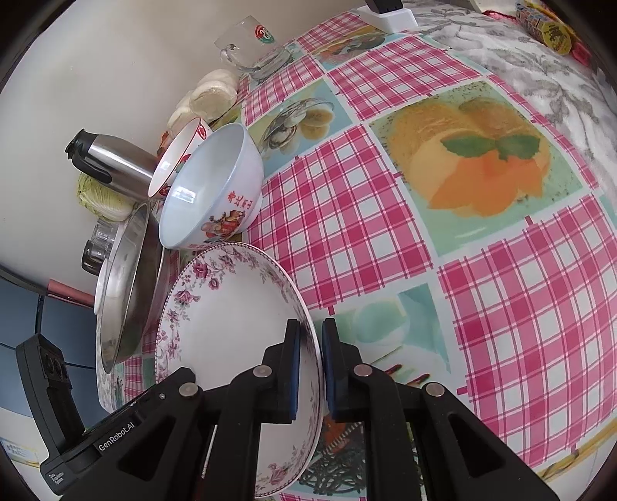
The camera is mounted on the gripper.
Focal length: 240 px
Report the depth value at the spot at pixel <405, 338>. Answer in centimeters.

about 10.5 centimeters

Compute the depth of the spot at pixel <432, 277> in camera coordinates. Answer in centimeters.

about 10.6 centimeters

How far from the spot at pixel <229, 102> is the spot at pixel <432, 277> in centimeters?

about 40.5 centimeters

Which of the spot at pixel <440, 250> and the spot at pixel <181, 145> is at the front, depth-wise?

the spot at pixel <440, 250>

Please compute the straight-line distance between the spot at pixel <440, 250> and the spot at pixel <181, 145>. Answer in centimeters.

about 32.8 centimeters

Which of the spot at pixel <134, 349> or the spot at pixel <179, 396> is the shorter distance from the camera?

the spot at pixel <179, 396>

